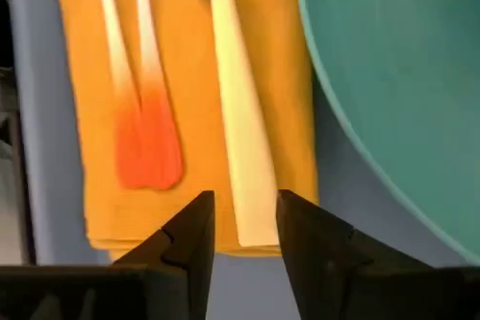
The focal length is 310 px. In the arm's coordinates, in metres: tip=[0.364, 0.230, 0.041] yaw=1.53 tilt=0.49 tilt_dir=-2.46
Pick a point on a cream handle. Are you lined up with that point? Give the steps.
Cream handle: at (249, 158)
Going straight down, the gripper lands at: (256, 192)
Error right in the picture ≈ -0.004 m
Error up in the picture ≈ 0.015 m
Picture right, in the arm's axes = (cos(yaw), sin(yaw)) = (cos(1.53), sin(1.53)) = (0.041, 0.999)
Picture up, in the arm's axes = (-sin(yaw), cos(yaw)) = (-0.999, 0.041)
Move = error right × picture right + error up × picture up = -0.004 × (0.041, 0.999) + 0.015 × (-0.999, 0.041) = (-0.015, -0.003) m
Goal = tip + move = (0.364, 0.230) + (-0.015, -0.003) = (0.349, 0.227) m
Distance to move = √((-0.015)² + (-0.003)²) = 0.015 m
Lined up (within 0.02 m)? 0.015 < 0.02, so yes
